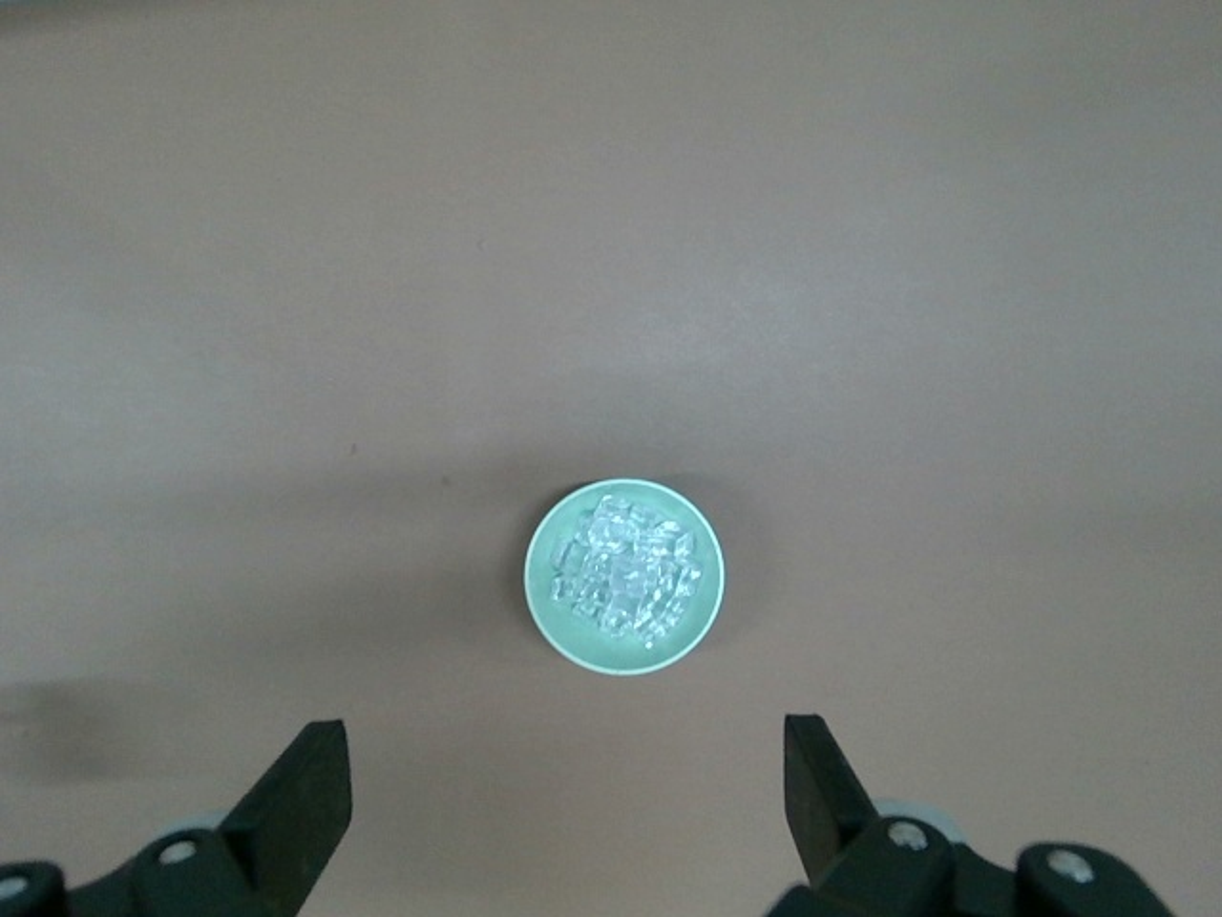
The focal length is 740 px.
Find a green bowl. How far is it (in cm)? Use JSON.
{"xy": [579, 640], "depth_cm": 51.4}
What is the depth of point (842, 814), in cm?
11.3
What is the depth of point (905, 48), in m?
0.518
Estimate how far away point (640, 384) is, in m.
0.539
